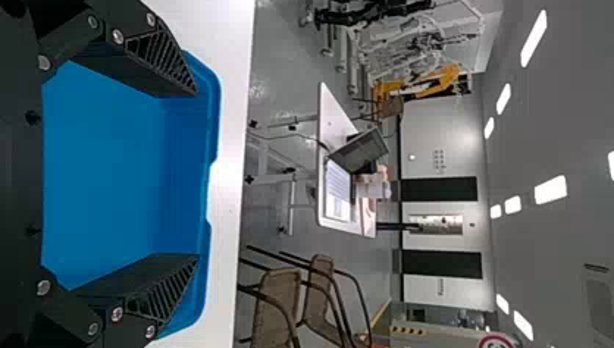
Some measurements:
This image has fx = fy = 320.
(1) How far off is point x=119, y=200 from whoever took this picture?
Solution: about 1.2 ft
(2) Compute the depth of point x=459, y=121 in camera coordinates.
Solution: about 26.9 ft
(3) i need the depth for point x=254, y=112
Solution: about 7.4 ft
(4) Figure out whether point x=197, y=288 or point x=282, y=317 is nearer the camera.
Solution: point x=197, y=288
(5) Farther one, point x=306, y=128 or point x=184, y=166?
Solution: point x=306, y=128
(6) What's the length of the vector from point x=282, y=317 to point x=119, y=200?
Solution: about 4.4 ft
